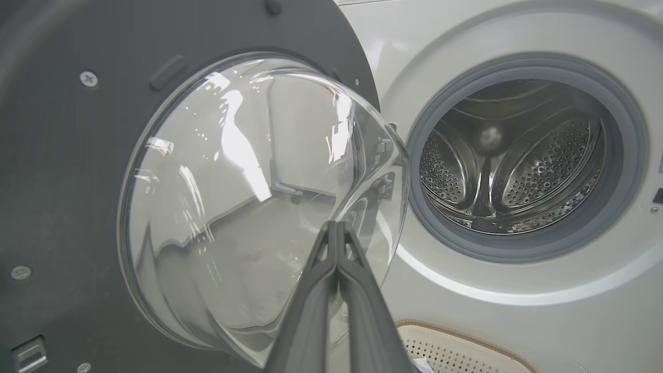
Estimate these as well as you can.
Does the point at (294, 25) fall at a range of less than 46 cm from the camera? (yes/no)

Yes.

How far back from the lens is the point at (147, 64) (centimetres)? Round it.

About 13 cm.

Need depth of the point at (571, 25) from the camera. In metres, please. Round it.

About 0.30 m.

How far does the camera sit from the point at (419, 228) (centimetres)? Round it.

About 51 cm.

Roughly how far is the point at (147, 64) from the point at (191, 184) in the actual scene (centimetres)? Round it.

About 7 cm.

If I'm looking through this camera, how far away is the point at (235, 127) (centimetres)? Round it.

About 15 cm.

